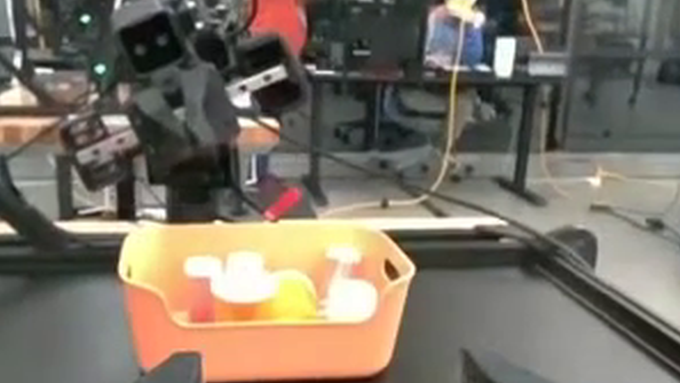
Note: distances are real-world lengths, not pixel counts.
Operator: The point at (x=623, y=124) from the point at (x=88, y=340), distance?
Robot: ~195.4 in
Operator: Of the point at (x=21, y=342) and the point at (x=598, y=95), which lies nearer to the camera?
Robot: the point at (x=21, y=342)
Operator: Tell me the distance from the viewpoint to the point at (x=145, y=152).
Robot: ~21.6 in
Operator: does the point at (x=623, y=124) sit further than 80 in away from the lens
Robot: yep
